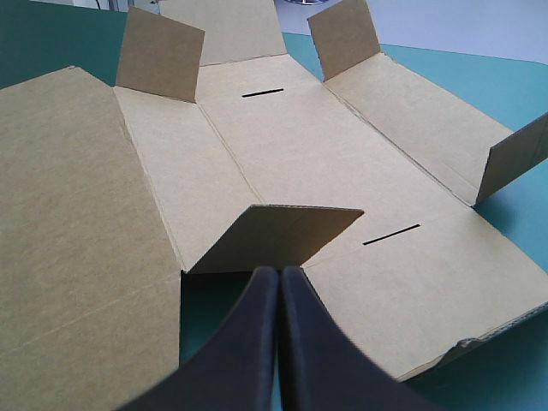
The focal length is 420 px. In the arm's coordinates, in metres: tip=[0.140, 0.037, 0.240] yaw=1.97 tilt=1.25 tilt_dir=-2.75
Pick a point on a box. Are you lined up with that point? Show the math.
Box: pixel (282, 145)
Where the gripper would land if lowered vertically: below the picture
Gap right in the picture ≈ 0.015 m
Gap up in the picture ≈ 0.310 m
Picture right, in the arm's axes = (cos(yaw), sin(yaw)) = (cos(1.97), sin(1.97)) = (-0.389, 0.921)
Picture up, in the arm's axes = (-sin(yaw), cos(yaw)) = (-0.921, -0.389)
Move = gap right × picture right + gap up × picture up = 0.015 × (-0.389, 0.921) + 0.310 × (-0.921, -0.389) = (-0.291, -0.107) m
Goal = tip + move = (0.140, 0.037) + (-0.291, -0.107) = (-0.151, -0.070) m
Length of the move = √((-0.291)² + (-0.107)²) = 0.310 m
Lined up (within 0.02 m)? 0.310 ≥ 0.02, so no
